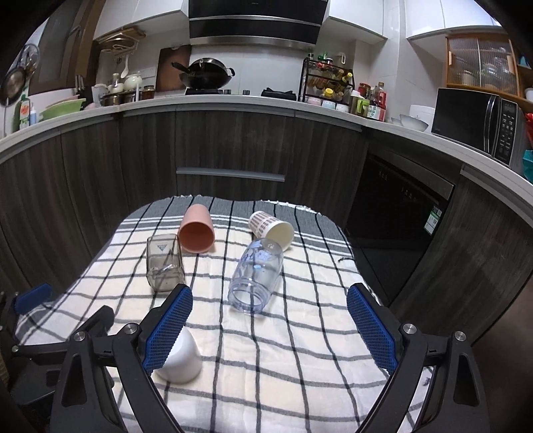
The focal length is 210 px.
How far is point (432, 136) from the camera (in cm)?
43.8
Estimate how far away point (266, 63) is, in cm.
114.0
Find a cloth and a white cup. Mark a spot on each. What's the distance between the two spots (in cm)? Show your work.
Cloth: at (295, 367), depth ≈ 22.6 cm
White cup: at (263, 224), depth ≈ 41.6 cm
Offset in the image plane ≈ 19.8 cm
Depth offset = 41.6 − 22.6 = 19.0 cm
Straight-line distance = √(offset in the image plane² + depth offset²) = √(19.8² + 19.0²) = 27.4 cm
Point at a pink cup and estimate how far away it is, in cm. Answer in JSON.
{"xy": [197, 232], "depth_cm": 40.8}
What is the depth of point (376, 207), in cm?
85.0
